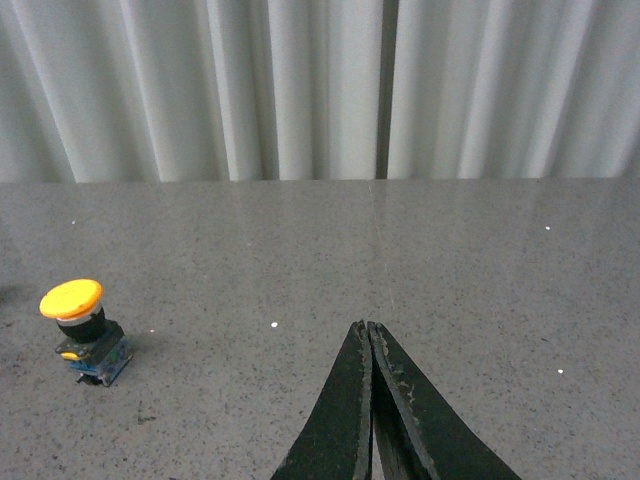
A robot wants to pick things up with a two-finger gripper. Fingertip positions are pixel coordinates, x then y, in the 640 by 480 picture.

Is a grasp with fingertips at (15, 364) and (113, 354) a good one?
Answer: No

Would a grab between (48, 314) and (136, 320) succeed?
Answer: Yes

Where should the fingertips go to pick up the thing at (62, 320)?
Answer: [[36, 347], [127, 310]]

